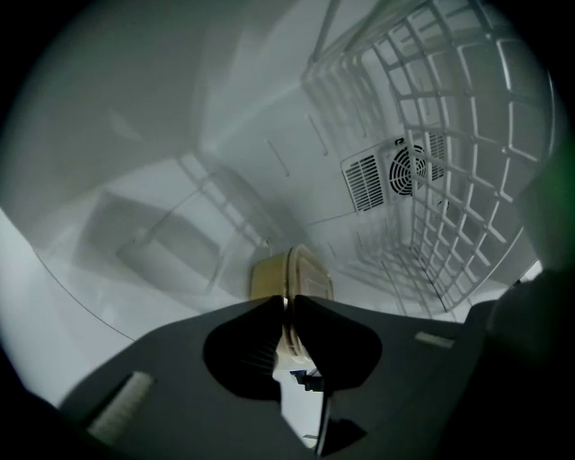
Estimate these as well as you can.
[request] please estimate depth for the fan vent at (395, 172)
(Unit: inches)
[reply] 6.3 inches
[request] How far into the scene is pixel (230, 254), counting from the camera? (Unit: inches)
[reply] 5.5 inches
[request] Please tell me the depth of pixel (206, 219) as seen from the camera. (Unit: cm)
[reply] 12.8 centimeters
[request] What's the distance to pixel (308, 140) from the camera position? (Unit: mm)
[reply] 147 millimeters
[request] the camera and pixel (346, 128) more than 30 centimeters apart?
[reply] Nope
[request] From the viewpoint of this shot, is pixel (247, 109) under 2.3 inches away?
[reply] Nope
